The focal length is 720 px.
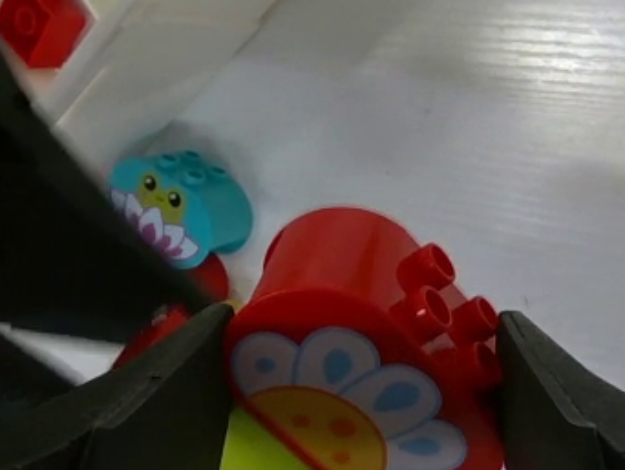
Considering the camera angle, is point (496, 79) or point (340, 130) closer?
point (496, 79)

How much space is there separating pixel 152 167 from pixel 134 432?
24.6 cm

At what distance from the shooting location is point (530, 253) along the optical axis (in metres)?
0.276

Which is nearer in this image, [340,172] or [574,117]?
[574,117]

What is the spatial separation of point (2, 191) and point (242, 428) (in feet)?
0.264

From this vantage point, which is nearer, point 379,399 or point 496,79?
point 379,399

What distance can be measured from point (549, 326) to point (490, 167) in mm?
68

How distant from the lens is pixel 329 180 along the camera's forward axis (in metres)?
0.317

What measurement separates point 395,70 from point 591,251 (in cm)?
10.6

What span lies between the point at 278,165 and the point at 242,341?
204 mm

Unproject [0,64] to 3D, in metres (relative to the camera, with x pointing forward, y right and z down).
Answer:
(0.173, -0.071, -0.039)

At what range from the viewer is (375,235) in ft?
0.466

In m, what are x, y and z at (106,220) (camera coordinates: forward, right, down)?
(0.177, -0.049, -0.004)

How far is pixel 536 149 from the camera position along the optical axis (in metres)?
0.267

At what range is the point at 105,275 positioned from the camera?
180mm

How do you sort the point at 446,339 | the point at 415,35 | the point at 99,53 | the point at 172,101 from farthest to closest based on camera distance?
the point at 172,101
the point at 415,35
the point at 99,53
the point at 446,339

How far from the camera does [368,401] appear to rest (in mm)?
132

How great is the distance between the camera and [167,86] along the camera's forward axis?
1.025ft

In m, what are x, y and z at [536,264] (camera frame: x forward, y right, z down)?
(0.276, 0.089, 0.012)

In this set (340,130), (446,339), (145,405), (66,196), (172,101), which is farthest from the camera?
(172,101)

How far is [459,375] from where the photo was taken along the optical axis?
12.8 centimetres

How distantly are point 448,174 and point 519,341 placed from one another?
0.175m

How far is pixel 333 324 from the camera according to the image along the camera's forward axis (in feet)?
0.413
